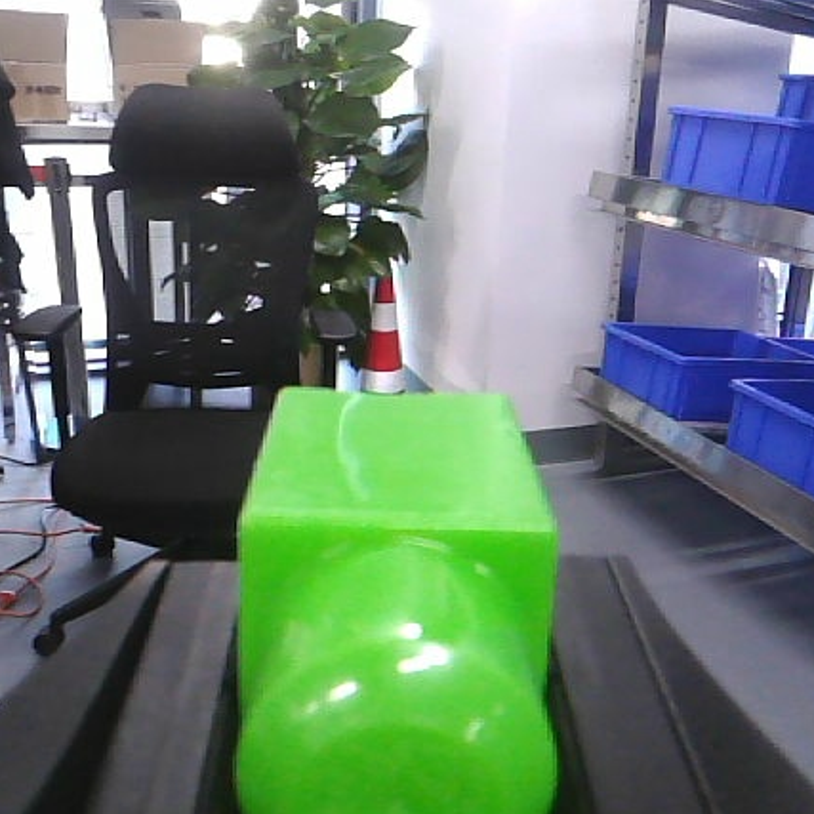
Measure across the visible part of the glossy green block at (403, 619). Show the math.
Physical span ≈ 2.9 cm
Endpoints: (239, 619), (551, 619)
Span in pixels = 551 - 239 = 312 px
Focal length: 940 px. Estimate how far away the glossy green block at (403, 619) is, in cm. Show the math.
Depth = focal length × physical span / span in pixels = 940 × 2.9 / 312 = 8.7 cm
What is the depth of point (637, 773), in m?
0.074
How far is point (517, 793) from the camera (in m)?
0.076
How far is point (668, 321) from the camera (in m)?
2.834
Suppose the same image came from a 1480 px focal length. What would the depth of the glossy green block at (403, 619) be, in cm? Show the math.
Depth = focal length × physical span / span in pixels = 1480 × 2.9 / 312 = 13.8 cm
